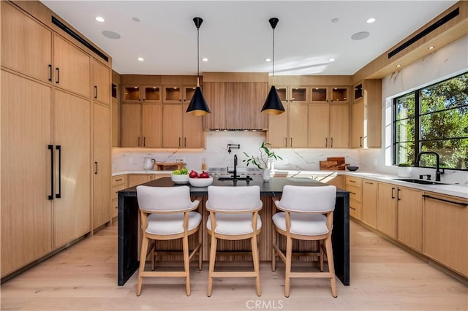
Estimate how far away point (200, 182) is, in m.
2.24
